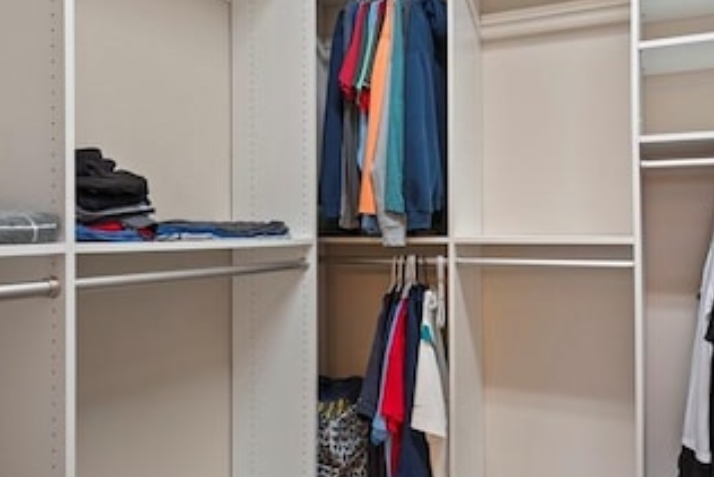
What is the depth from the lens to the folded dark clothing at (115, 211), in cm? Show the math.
Edge pixels: (75, 215), (154, 210)
Physical size parallel to the image plane ≈ 19.2 cm
Size in pixels = sqrt((154 - 75)^2 + (215 - 210)^2) = 79 px
Focal length ≈ 570 px
Distance = focal length * physical size / size in pixels = 570 * 19.2 / 79 = 138.5 cm
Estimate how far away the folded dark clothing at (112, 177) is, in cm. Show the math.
Edge pixels: (75, 174), (147, 180)
Physical size parallel to the image plane ≈ 17.9 cm
Size in pixels = sqrt((147 - 75)^2 + (180 - 174)^2) = 72 px
Distance = focal length * physical size / size in pixels = 570 * 17.9 / 72 = 141.7 cm
